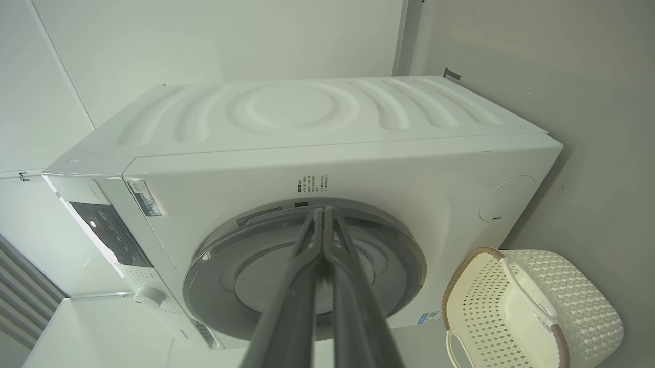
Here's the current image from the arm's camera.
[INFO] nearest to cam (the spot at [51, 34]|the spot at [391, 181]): the spot at [391, 181]
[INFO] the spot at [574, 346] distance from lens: 0.313 meters
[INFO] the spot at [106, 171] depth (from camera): 0.326 meters
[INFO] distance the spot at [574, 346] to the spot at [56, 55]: 1.338 meters
